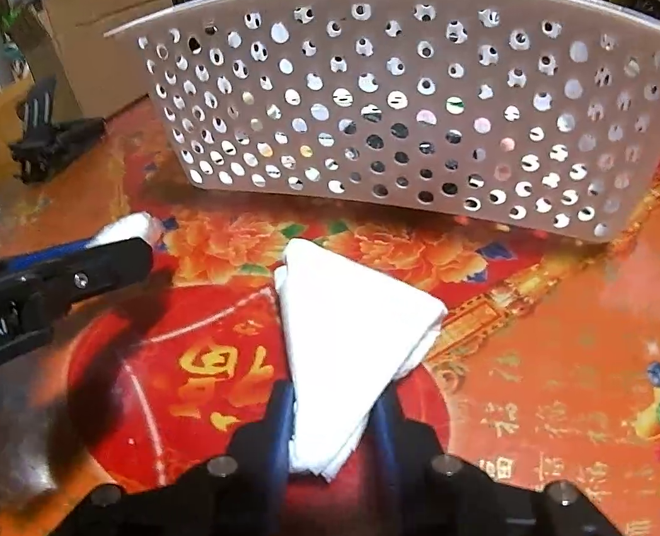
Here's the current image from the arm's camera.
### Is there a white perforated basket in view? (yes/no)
yes

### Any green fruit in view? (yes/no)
no

